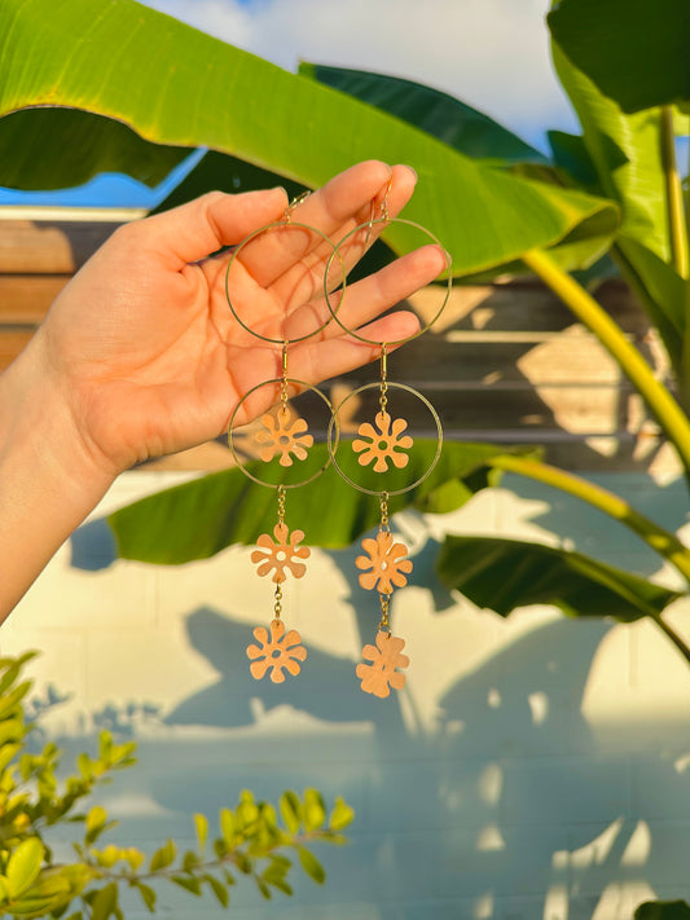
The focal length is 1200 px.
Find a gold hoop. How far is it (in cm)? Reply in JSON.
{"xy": [368, 230], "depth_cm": 46.5}
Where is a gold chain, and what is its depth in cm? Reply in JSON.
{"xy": [383, 378], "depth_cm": 46.2}
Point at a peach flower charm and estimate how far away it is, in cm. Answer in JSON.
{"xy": [382, 665], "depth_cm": 45.7}
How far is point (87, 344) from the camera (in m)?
0.469
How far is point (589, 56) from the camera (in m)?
0.562
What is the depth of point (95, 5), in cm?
49.8
